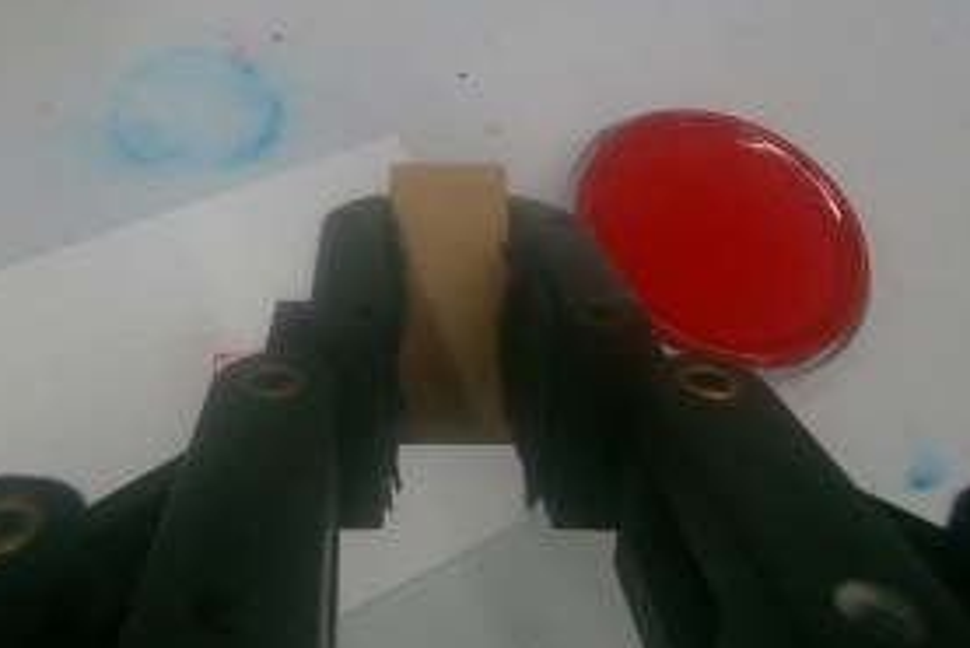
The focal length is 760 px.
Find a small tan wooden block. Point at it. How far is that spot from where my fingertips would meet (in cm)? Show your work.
Where the fingertips would meet: at (443, 300), depth: about 11.2 cm
Small tan wooden block: at (449, 197), depth: about 10.3 cm
Forward = object depth - fingertip depth = 10.3 - 11.2 = -0.9 cm
Right of the fingertips: about 0.0 cm
Down from the fingertips: about -1.4 cm
Total distance = sqrt(forward^2 + right^2 + down^2) = sqrt((-0.9)^2 + 0.0^2 + (-1.4)^2) = 1.7 cm
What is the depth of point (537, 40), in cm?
24.2
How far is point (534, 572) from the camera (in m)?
0.163
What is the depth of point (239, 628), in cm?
4.9
